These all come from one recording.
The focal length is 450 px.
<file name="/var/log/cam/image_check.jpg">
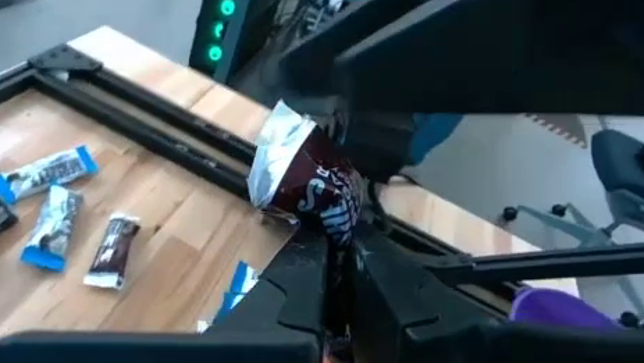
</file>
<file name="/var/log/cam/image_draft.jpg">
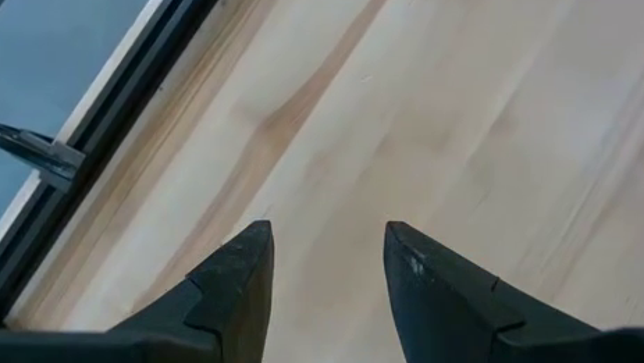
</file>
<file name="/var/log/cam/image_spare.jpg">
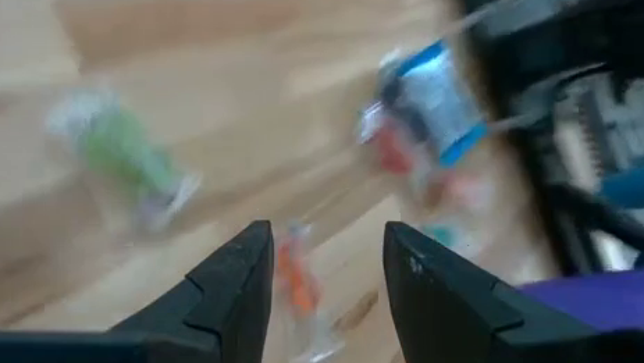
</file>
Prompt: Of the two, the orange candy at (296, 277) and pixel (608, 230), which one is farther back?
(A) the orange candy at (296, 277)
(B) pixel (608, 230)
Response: (B)

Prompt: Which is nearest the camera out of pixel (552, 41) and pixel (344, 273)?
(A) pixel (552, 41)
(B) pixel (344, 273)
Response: (B)

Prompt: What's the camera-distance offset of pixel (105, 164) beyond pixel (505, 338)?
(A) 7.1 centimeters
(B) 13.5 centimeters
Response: (B)

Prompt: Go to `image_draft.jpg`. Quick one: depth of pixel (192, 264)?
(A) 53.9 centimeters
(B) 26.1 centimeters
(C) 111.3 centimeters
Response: (B)

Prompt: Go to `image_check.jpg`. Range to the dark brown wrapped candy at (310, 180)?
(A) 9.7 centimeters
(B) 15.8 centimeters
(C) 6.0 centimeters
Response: (A)

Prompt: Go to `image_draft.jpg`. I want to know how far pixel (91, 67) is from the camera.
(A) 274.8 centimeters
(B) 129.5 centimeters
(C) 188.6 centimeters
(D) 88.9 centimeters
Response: (B)

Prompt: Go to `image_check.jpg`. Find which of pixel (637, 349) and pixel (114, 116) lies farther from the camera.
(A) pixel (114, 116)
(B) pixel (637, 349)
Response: (A)

